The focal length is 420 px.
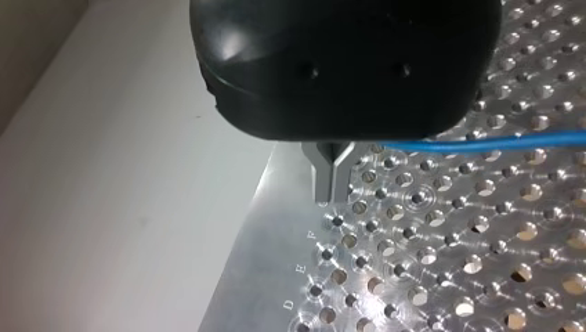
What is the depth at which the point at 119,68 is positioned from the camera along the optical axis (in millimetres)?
1824

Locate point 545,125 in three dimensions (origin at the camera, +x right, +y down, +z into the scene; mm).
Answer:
(124, -27, 212)

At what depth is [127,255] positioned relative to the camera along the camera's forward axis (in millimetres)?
1254

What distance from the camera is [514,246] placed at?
0.190 meters

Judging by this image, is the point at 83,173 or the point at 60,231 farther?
the point at 83,173

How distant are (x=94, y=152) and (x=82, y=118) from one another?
0.258m

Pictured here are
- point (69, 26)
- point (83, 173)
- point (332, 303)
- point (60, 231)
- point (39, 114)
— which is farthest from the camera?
point (69, 26)

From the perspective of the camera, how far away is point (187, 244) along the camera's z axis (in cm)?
118.4

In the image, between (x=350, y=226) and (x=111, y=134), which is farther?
(x=111, y=134)

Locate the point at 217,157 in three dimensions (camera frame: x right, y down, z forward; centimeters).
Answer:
(-24.9, -6.9, 130.5)

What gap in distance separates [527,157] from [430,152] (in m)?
0.046

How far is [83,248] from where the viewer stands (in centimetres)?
134.8

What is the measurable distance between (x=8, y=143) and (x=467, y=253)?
2196mm

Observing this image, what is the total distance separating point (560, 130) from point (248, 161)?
1074 mm

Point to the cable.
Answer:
(483, 143)

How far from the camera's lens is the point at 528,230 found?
191 mm

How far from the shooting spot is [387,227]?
21.9cm

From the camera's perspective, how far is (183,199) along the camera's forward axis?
1.275 m
